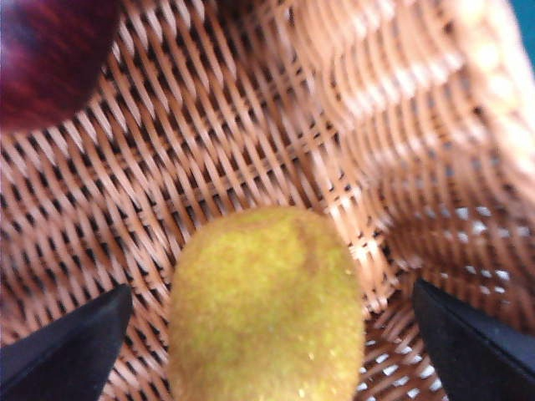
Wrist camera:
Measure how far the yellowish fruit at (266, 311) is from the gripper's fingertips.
Approx. 0.026 meters
